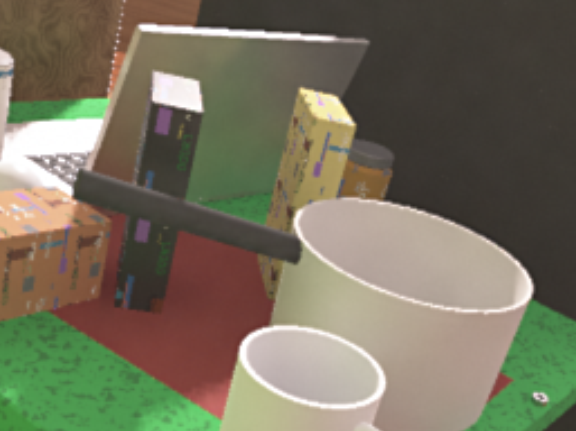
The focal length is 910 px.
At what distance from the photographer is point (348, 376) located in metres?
0.60

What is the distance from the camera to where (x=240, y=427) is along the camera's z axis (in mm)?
543

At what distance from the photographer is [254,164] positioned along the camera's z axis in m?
1.05

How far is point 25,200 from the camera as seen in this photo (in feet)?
2.45

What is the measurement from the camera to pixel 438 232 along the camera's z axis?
0.82 metres

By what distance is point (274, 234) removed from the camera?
685mm

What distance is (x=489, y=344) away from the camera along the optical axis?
672mm

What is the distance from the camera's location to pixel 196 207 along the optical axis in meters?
0.66

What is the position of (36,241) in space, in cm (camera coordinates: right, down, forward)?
(-18.5, 2.0, 70.2)

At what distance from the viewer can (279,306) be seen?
2.398 feet

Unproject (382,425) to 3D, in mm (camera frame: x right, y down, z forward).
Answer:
(71, 159, 678)

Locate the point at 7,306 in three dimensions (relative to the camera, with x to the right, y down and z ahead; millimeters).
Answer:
(-209, 69, 707)
